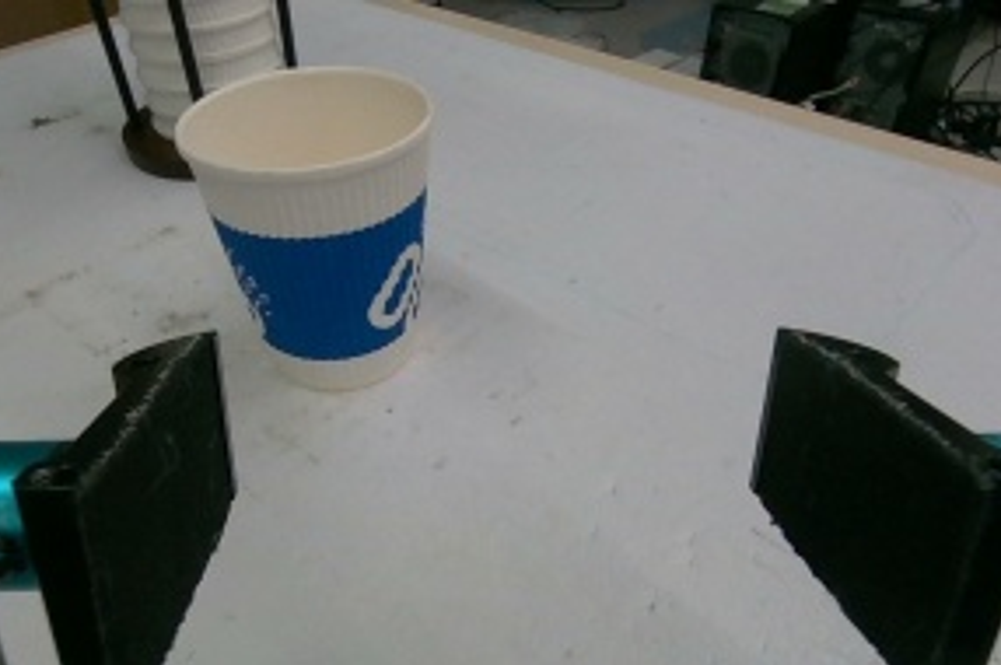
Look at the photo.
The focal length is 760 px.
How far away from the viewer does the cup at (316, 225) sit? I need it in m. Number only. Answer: 0.221
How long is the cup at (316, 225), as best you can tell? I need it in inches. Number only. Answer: 4.2
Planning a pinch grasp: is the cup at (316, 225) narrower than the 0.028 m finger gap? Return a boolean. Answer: false
